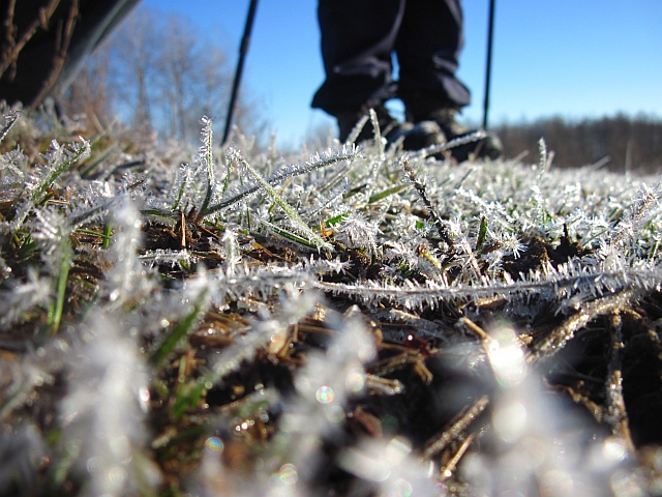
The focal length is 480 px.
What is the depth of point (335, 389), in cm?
24.6
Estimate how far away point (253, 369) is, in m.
0.28
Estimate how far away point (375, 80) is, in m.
1.07
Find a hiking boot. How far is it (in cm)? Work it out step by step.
Location: (391, 128)
Opposite edges: (337, 119), (445, 138)
Size in the image = √((445 - 337)² + (138 - 119)²) = 110 px
True size ≈ 22.0 cm
Distance = focal length × true size / size in the image = 480 × 22.0 / 110 = 96.0 cm
